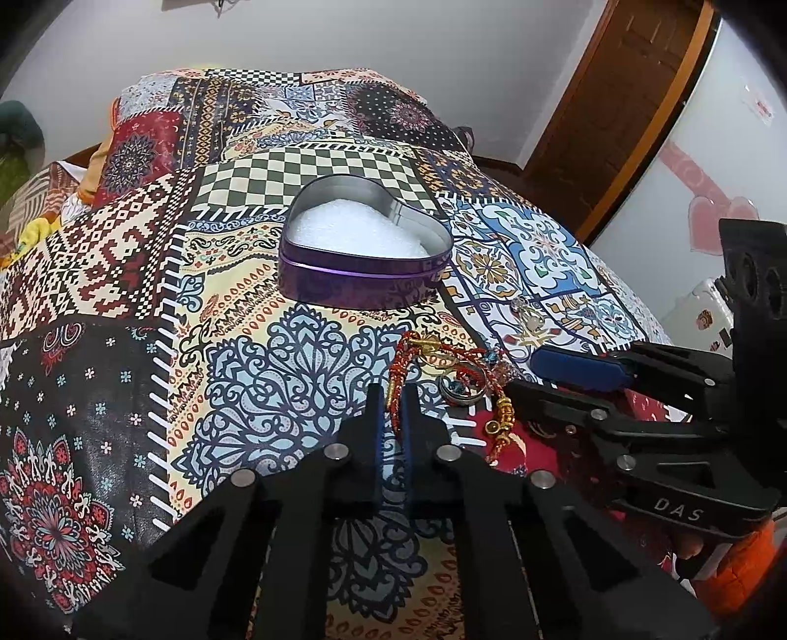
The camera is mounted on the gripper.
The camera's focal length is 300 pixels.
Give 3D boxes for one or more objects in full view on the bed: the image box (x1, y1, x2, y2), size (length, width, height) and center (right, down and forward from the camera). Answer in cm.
1. purple heart-shaped tin: [278, 174, 453, 310]; [9.9, 9.5, 2.8]; [-1.7, -5.3, 17.9] cm

